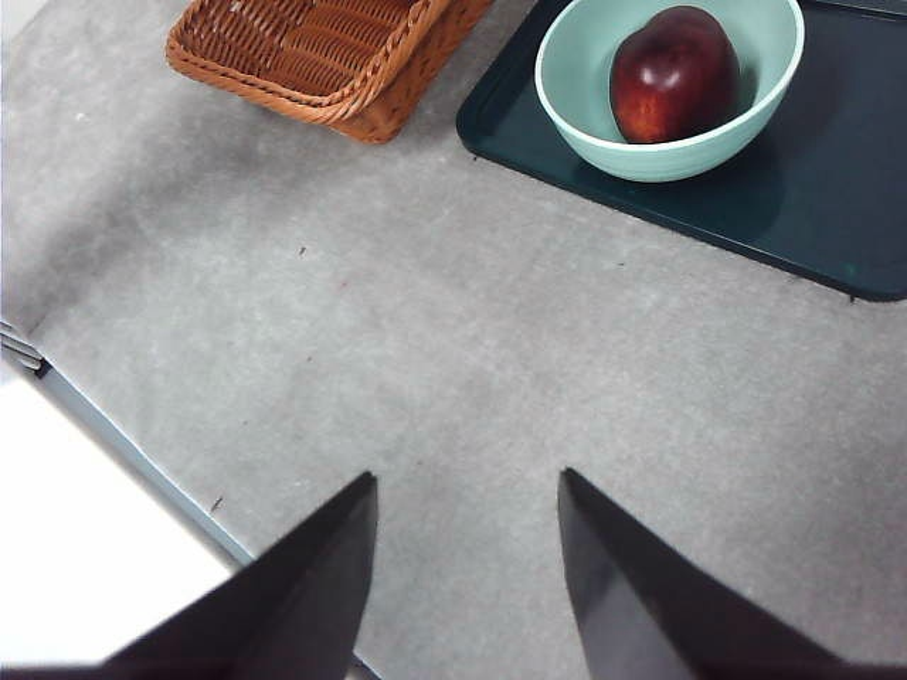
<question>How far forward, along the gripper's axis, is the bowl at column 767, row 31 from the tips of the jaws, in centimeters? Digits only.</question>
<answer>23.3</answer>
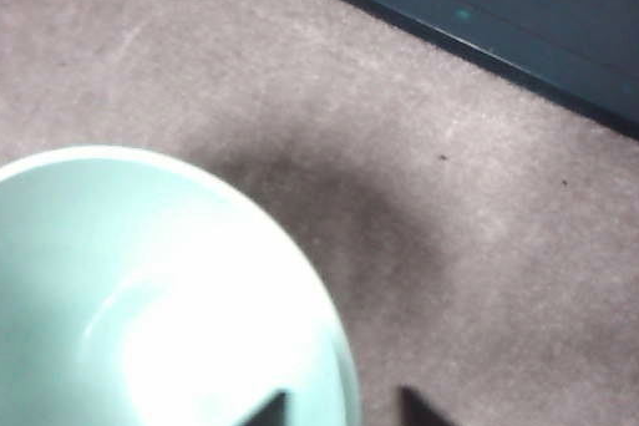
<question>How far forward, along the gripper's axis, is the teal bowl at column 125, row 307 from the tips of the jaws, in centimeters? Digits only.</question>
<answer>5.1</answer>
